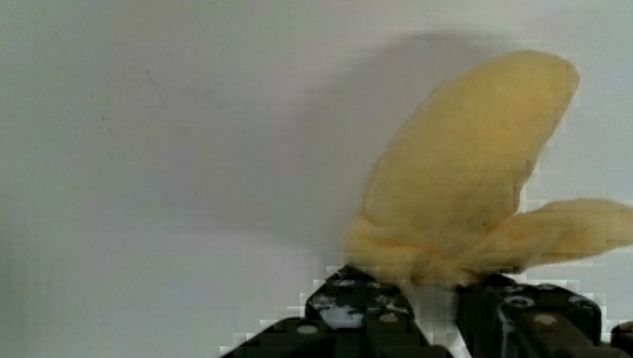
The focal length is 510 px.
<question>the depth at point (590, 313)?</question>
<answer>11.6 centimetres.</answer>
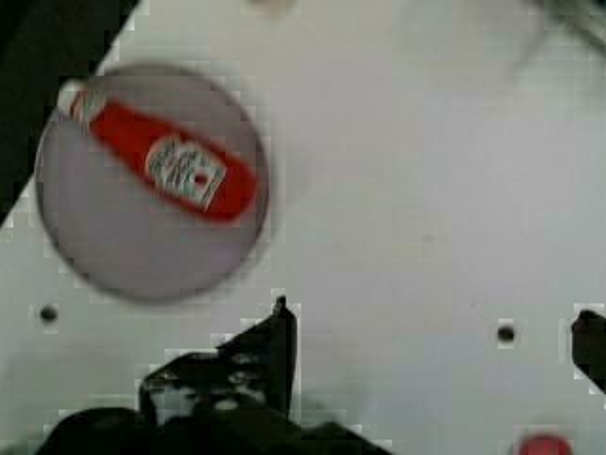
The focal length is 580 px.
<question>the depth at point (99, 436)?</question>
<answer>9.2 centimetres.</answer>
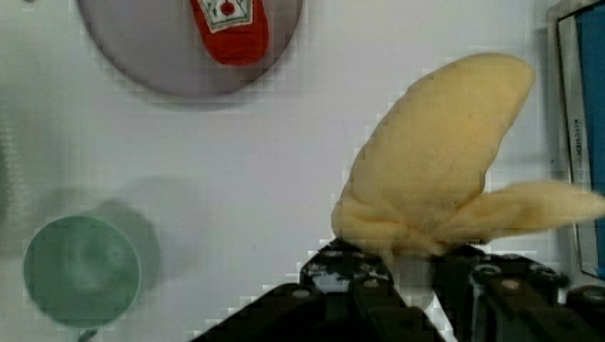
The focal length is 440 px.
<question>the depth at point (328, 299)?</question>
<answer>11.1 centimetres.</answer>
